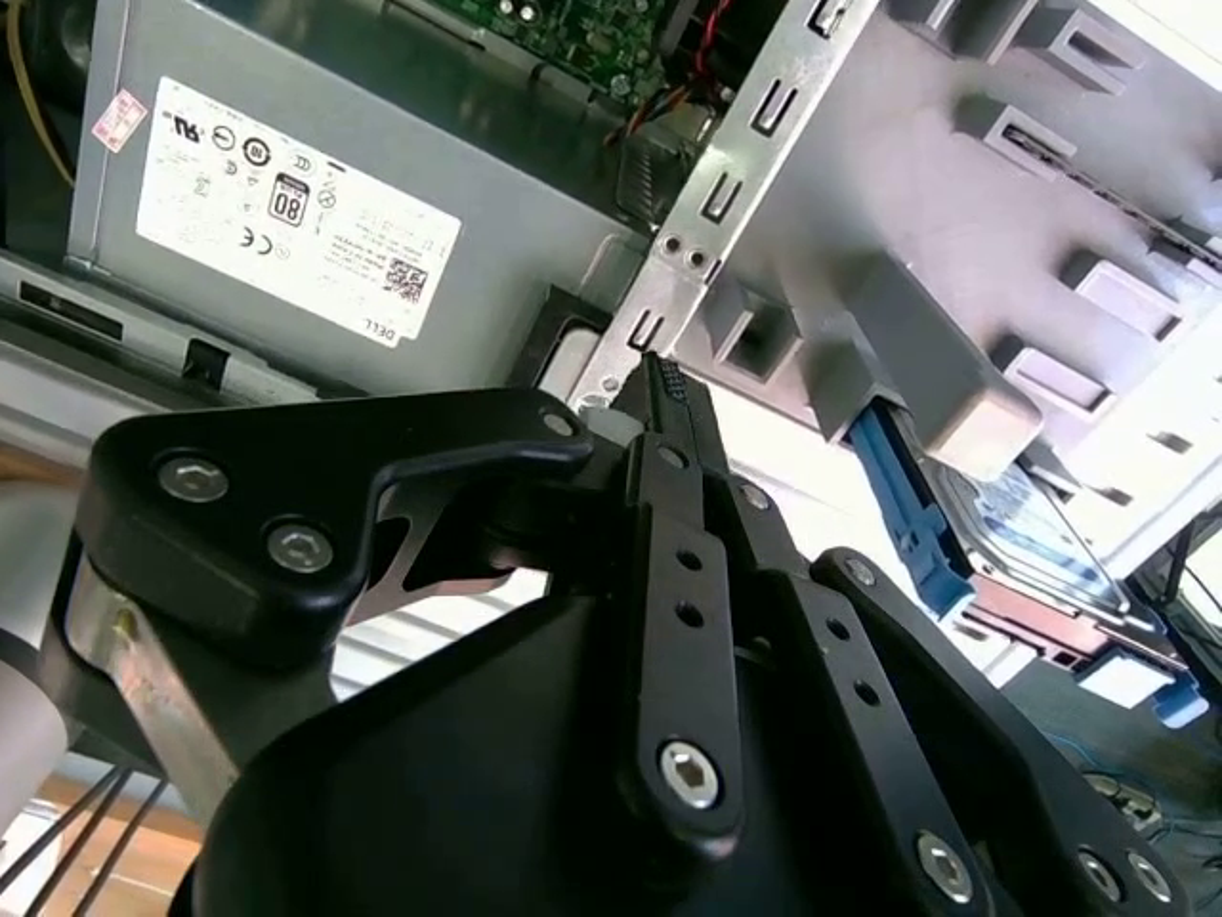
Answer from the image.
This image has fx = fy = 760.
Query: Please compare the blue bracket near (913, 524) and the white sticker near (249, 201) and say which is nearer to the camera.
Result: The white sticker
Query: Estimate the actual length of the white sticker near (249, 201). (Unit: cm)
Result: 7.7 cm
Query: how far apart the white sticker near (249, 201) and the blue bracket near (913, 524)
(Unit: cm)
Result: 24.1 cm
